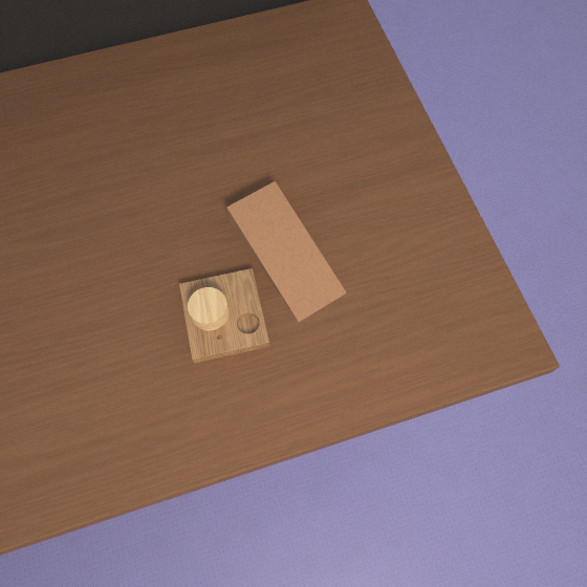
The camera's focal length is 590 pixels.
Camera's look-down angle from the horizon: 66°
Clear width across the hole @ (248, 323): 0.028 metres
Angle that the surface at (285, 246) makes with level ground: 14°
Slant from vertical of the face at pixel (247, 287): 90°
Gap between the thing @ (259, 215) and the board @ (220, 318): 0.013 metres
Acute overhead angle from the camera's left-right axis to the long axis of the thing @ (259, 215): 57°
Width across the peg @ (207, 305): 0.046 metres
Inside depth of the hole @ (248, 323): 0.010 metres
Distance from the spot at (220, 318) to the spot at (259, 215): 0.149 metres
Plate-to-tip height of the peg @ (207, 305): 0.024 metres
